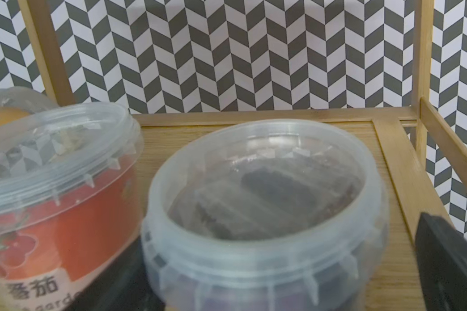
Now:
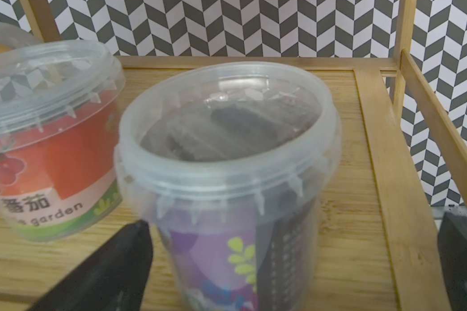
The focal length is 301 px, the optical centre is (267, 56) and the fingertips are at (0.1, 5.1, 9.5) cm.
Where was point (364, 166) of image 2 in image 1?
[398, 228]
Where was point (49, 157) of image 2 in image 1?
[62, 233]
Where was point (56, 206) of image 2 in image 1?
[65, 289]
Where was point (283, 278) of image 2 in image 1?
out of view
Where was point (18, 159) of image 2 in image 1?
[29, 237]
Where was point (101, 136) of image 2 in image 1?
[117, 206]
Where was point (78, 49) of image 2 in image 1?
[97, 111]
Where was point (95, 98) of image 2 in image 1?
[115, 164]
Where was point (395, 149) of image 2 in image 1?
[430, 206]
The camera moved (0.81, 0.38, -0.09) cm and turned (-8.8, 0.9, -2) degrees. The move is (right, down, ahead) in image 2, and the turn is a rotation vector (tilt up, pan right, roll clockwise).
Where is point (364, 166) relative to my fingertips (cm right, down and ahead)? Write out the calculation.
Match in image 1: (398, 228)
Lens distortion: small, but non-square pixels can throw off triangulation
Estimated depth ≈ 16.7 cm
Right of the camera ≈ 5.4 cm
Down from the camera ≈ 5.7 cm
Offset = (right, down, depth) - fingertips = (5.4, 5.7, 16.7) - (0.1, 5.1, 9.5) = (5.3, 0.6, 7.2) cm
Between the fingers? no
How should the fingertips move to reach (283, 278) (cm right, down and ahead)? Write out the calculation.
Match in image 1: out of view, so can't triangulate
Estimated depth ≈ 9.5 cm
Right of the camera ≈ 0.5 cm
Down from the camera ≈ 6.6 cm
Offset = (right, down, depth) - fingertips = (0.5, 6.6, 9.5) - (0.1, 5.1, 9.5) = (0.4, 1.5, 0.0) cm
Between the fingers? maybe
